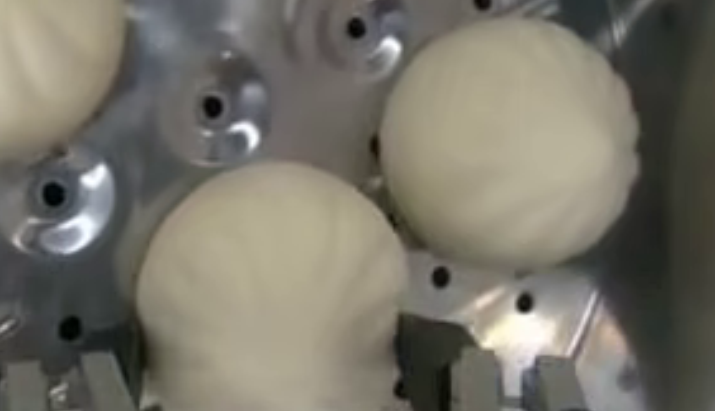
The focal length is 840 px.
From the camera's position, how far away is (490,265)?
0.802 feet

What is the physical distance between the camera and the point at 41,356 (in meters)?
0.220

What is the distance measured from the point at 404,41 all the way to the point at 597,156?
0.219 feet

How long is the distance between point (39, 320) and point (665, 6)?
0.200 meters

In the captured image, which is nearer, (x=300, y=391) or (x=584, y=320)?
(x=300, y=391)

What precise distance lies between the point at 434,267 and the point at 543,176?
55mm

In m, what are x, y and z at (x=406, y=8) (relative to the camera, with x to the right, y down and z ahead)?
(0.014, -0.060, 0.257)

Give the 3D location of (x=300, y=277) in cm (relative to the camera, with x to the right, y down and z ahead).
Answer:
(-1.6, 1.9, 23.0)

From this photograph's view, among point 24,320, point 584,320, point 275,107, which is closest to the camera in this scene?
point 24,320

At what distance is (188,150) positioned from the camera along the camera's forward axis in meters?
0.233

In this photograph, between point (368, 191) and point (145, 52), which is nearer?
point (145, 52)

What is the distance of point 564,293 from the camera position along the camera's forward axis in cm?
28.0

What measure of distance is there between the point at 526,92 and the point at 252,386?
0.107m

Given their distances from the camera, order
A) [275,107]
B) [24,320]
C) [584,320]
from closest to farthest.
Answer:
1. [24,320]
2. [275,107]
3. [584,320]

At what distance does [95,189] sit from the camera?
0.223 meters

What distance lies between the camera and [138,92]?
22.7 centimetres

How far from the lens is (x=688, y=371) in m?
0.234

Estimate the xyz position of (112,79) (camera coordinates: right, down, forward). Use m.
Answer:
(-0.062, -0.032, 0.205)

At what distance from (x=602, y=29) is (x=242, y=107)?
118mm

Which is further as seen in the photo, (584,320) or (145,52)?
(584,320)

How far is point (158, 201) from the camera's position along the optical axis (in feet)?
0.757

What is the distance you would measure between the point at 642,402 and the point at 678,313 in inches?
1.02

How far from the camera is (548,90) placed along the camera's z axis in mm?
227
